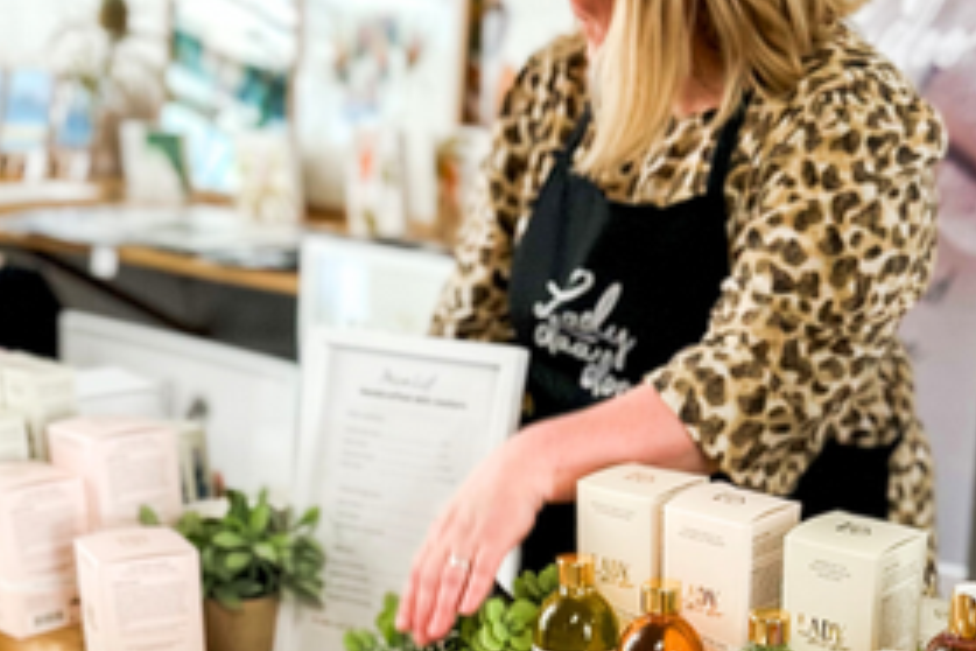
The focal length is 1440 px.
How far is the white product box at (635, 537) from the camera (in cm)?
112.4
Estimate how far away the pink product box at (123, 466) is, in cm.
143.8
